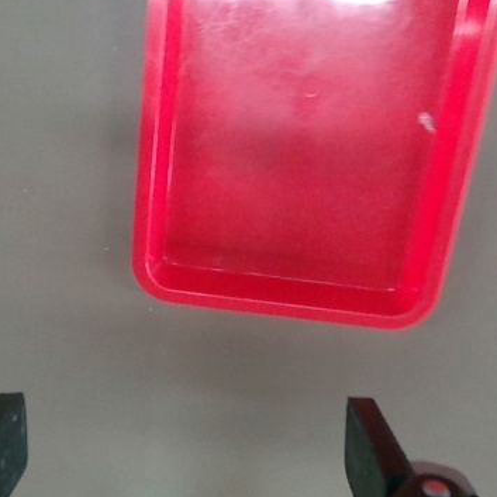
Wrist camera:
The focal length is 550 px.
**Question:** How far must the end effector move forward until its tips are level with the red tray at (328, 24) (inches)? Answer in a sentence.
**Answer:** Only counting the approach direction, the red tray at (328, 24) is forward of the fingertip plane by 11.3in.

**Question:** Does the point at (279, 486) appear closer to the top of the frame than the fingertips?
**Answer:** No.

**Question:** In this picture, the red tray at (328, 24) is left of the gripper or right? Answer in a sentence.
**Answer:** Relative to my fingers, the red tray at (328, 24) is on my right.

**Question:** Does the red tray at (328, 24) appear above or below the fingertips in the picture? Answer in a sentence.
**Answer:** In the picture, the red tray at (328, 24) is above the fingertips.

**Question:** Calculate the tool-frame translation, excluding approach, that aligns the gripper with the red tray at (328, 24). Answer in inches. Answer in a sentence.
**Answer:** The alignment correction needed for the red tray at (328, 24) in the gripper's frame is 3.7in right and 6.9in up.

